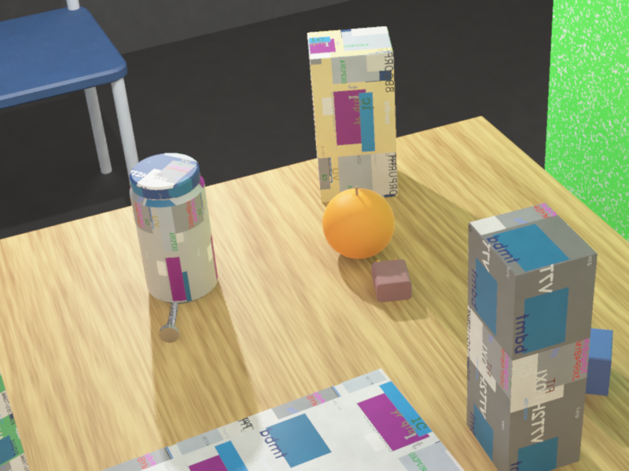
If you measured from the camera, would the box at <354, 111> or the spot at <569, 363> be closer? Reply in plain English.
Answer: The spot at <569, 363>, by the look of it.
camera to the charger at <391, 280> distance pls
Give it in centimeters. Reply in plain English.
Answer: 110.4 cm, roughly.
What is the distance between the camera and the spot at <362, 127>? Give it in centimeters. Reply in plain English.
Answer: Roughly 122.3 cm.
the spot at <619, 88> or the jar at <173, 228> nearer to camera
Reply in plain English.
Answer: The jar at <173, 228> is in front.
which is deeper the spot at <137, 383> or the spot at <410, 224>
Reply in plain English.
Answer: The spot at <410, 224>, it's more distant.
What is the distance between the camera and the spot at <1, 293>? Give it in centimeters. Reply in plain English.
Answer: Estimated at 117.0 cm.
